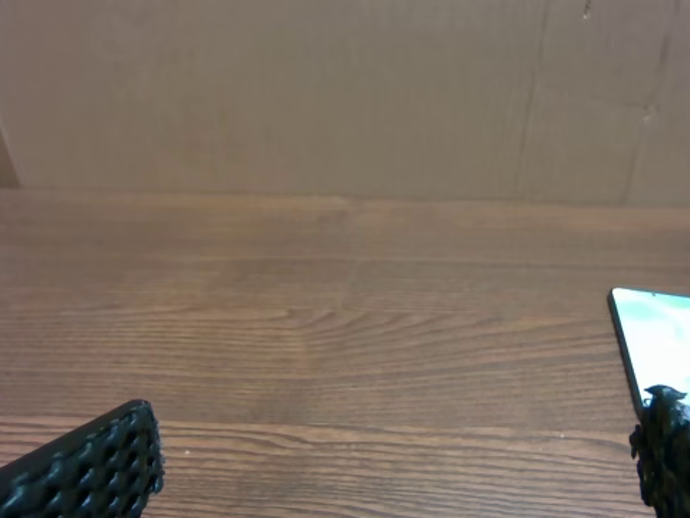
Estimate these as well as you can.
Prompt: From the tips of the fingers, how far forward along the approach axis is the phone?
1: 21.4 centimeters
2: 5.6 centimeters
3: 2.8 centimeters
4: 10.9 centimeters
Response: 1

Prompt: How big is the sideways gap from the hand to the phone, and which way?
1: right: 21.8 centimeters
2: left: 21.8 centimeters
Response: 1

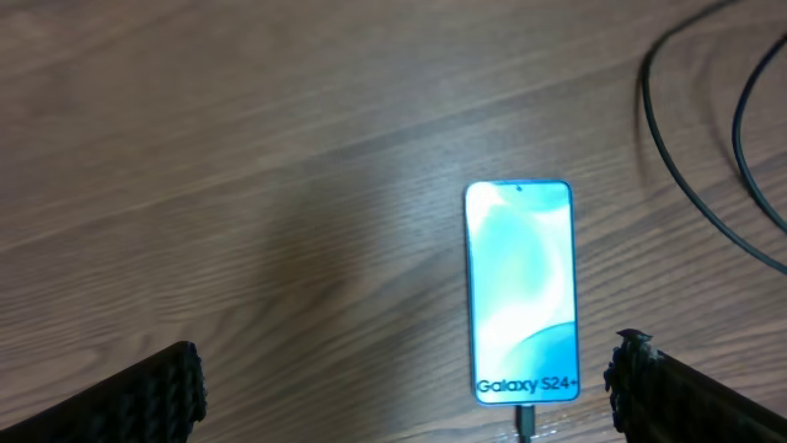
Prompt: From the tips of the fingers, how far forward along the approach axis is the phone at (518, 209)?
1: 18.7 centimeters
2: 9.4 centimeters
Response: 1

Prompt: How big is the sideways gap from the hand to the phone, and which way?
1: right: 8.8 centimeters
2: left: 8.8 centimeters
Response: 1

